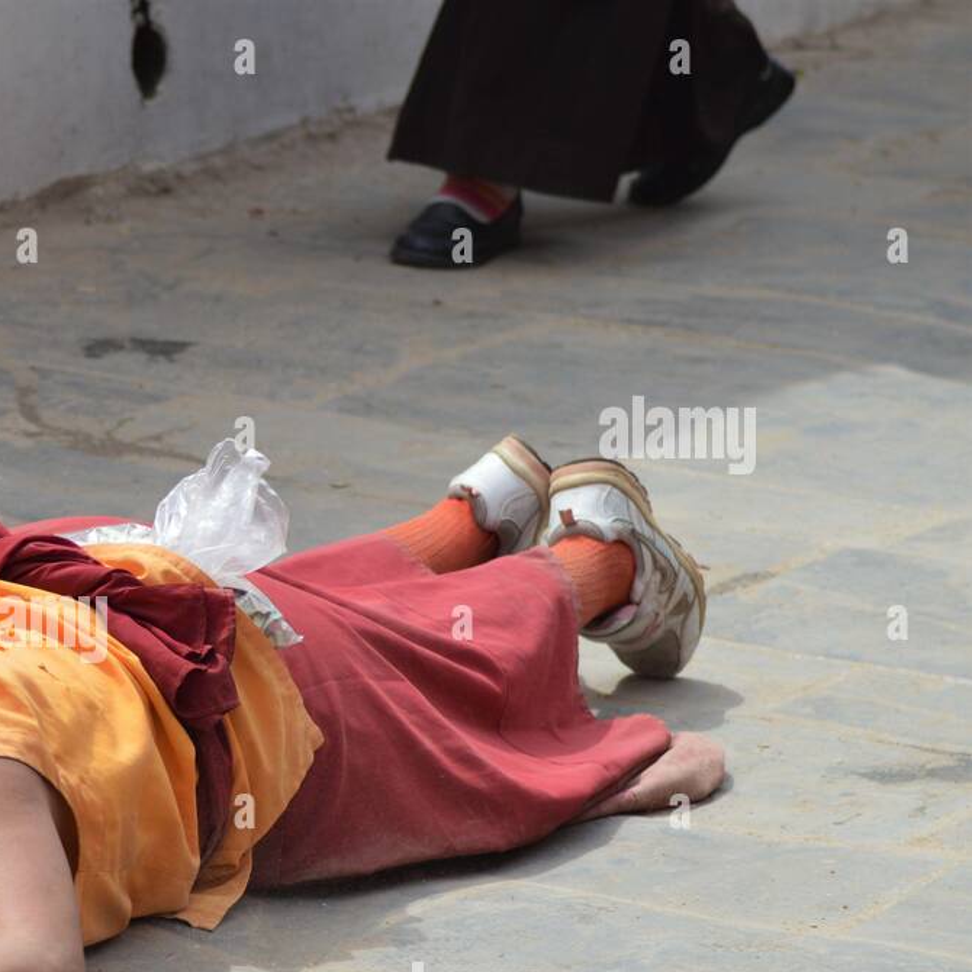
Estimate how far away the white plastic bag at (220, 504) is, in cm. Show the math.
Edges: (260, 451), (164, 548)
Physical size ~ 16.9 cm
Size in pixels = sqrt((260 - 164)**2 + (548 - 451)**2) = 136 px
Focal length ~ 4790 px
Distance from the camera = focal length * physical size / size in pixels = 4790 * 16.9 / 136 = 595.2 cm
